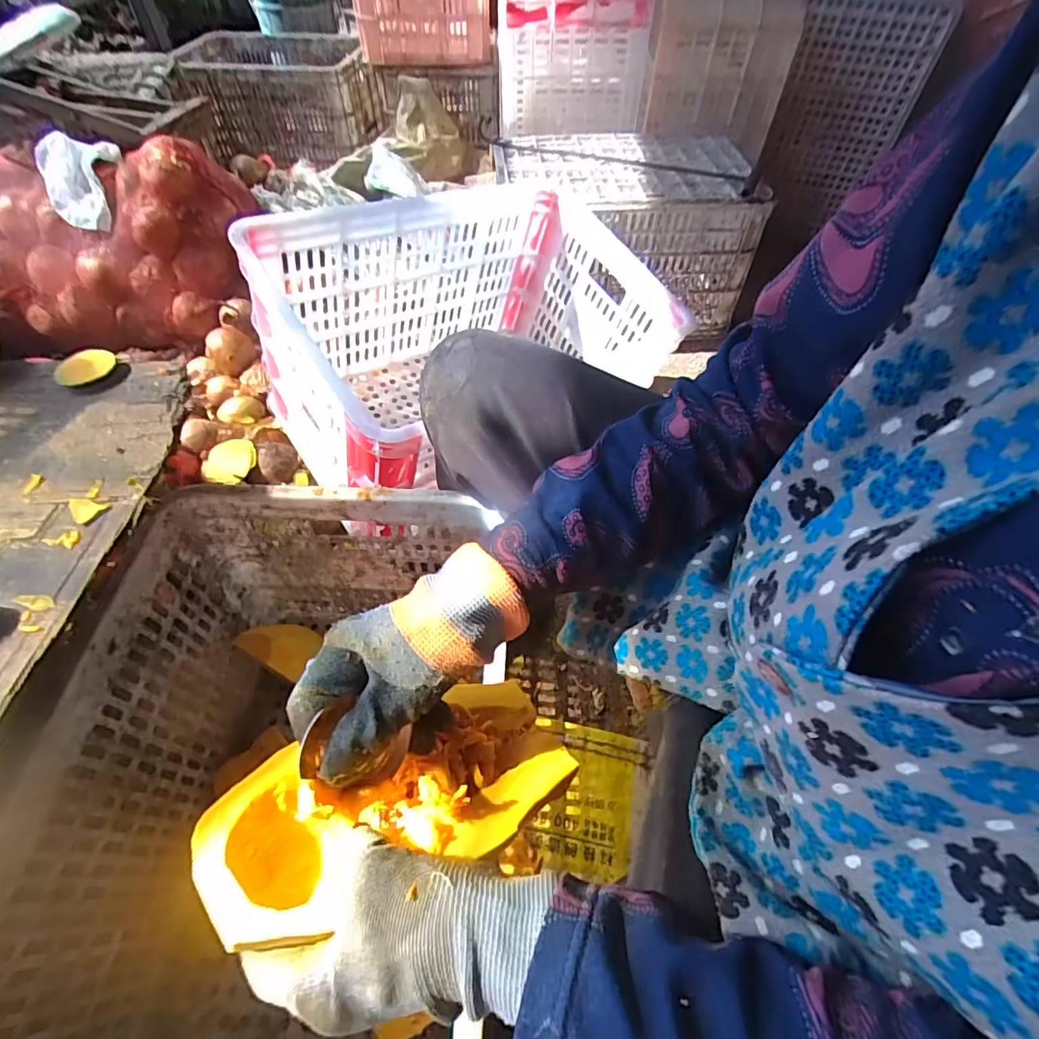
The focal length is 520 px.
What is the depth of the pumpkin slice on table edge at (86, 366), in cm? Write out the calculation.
Edge pixels: (54, 378), (117, 357)
Real span ≈ 6.6 cm
Span in pixels = √((117 − 54)² + (378 − 357)²) = 66 px
Depth = focal length × real span ÷ span in pixels = 520 × 6.6 ÷ 66 = 52.0 cm
